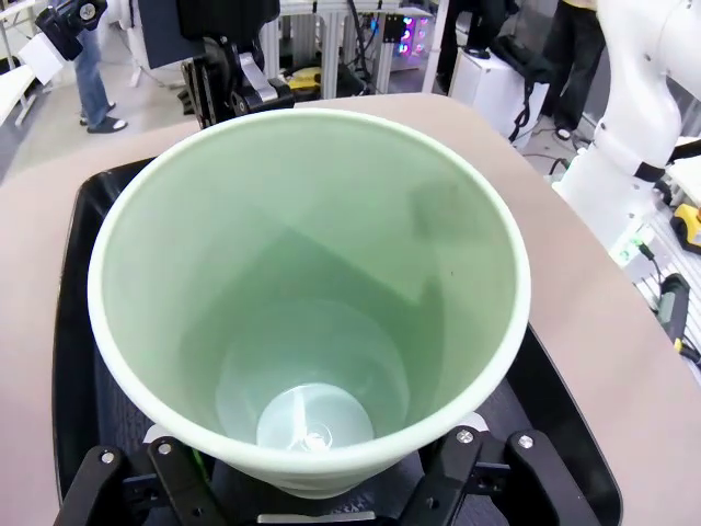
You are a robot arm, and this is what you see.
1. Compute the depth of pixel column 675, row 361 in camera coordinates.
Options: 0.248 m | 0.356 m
0.248 m
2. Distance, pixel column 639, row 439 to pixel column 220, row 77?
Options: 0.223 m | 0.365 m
0.365 m
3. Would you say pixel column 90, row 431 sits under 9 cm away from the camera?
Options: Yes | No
No
